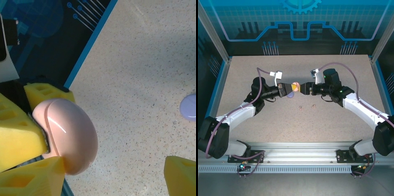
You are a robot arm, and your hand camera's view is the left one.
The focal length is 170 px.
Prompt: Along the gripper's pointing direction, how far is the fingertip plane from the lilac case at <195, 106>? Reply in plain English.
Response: Looking down the gripper's axis, the fingertips are behind the lilac case at <195, 106> by 17.8 cm.

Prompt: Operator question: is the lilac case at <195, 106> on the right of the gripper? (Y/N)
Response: Y

